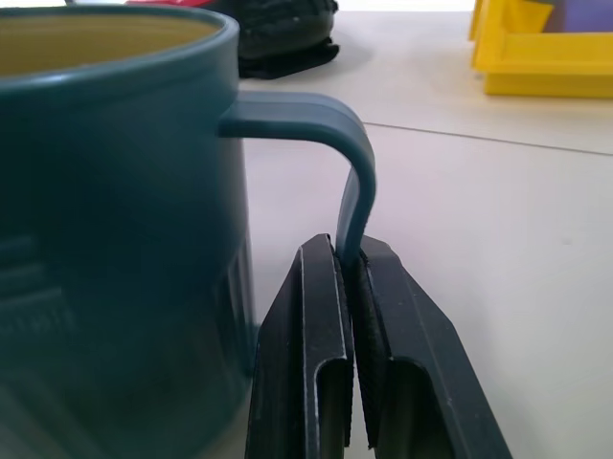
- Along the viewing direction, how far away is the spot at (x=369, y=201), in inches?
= 2.7
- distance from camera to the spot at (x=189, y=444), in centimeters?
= 9.5
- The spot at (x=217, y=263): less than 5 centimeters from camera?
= No
